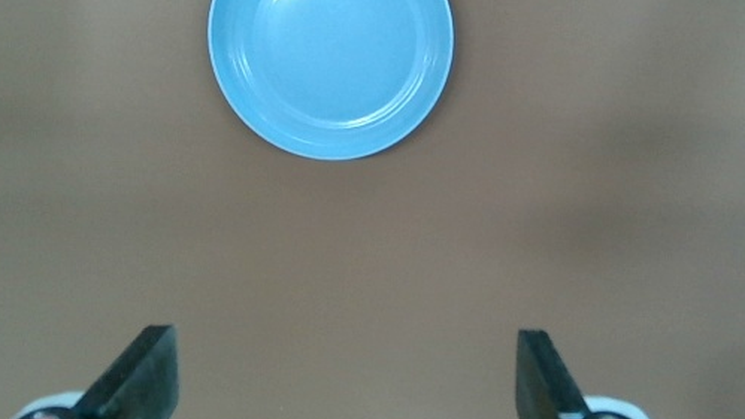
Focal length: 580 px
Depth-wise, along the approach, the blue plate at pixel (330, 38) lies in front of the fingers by 33 centimeters.
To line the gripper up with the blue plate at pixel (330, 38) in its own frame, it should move 4 centimeters to the left and 10 centimeters up.
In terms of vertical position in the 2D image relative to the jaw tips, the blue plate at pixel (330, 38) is further up.
